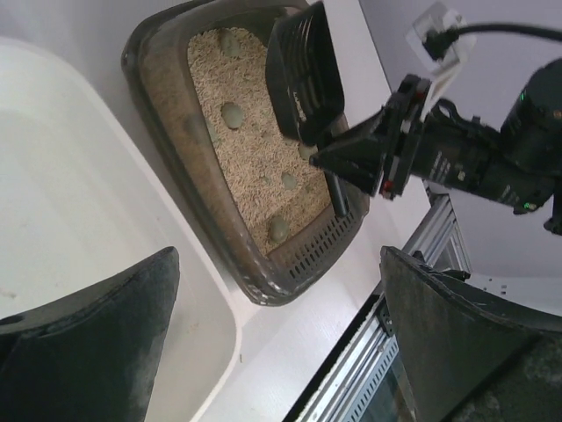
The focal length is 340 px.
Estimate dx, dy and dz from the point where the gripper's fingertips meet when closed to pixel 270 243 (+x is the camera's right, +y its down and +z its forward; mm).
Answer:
(-16, 24, 311)

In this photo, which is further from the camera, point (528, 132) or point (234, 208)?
point (234, 208)

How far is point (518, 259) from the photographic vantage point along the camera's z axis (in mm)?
857

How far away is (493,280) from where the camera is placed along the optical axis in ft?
1.794

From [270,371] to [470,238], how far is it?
2.253 feet

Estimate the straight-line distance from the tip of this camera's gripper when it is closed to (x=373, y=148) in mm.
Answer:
193

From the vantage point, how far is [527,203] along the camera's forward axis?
26.9 cm

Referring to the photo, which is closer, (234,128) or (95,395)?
(95,395)

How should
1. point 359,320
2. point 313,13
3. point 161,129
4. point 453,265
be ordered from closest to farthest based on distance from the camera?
point 313,13
point 161,129
point 359,320
point 453,265

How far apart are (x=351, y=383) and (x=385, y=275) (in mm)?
534

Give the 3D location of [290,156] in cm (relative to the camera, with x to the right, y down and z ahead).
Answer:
(1.0, -8.1, 50.2)

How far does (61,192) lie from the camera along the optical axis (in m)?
0.326

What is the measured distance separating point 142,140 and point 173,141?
0.064 meters

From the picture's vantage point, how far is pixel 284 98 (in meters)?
0.306

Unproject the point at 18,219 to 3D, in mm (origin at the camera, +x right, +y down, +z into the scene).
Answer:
(-238, 7, 304)

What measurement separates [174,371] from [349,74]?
0.562m

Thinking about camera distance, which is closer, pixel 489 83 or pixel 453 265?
pixel 489 83

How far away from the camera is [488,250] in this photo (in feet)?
2.927

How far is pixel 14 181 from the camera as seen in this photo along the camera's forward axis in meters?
0.303

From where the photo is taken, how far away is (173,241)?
348 millimetres

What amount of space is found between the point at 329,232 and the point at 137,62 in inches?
11.94

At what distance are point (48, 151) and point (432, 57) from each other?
0.344 metres

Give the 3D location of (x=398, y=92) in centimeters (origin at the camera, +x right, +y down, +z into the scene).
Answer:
(9.7, -10.0, 28.7)

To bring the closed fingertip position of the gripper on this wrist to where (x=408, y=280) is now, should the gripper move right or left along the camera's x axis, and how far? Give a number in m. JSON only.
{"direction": "right", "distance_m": 0.045}

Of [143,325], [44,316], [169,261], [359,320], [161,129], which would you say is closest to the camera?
[44,316]

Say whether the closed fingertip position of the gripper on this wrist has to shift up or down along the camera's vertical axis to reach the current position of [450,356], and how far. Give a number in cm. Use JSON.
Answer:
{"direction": "down", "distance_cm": 1.9}

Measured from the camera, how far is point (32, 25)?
0.319 metres
